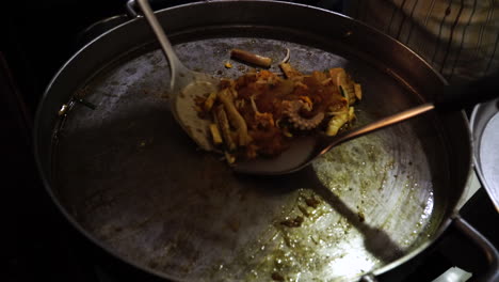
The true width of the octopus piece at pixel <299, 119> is 30mm.
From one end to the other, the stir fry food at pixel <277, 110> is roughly 191mm.
